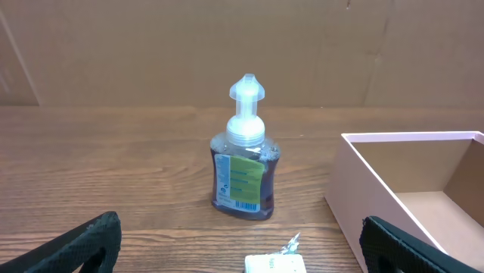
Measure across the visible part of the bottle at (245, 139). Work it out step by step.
True size ~ 17.4 cm
Opposite edges: (245, 74), (245, 218)
Apparent size = 218 - 74 = 144 px
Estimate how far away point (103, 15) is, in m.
0.49
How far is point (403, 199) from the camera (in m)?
0.35
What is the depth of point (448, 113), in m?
0.62
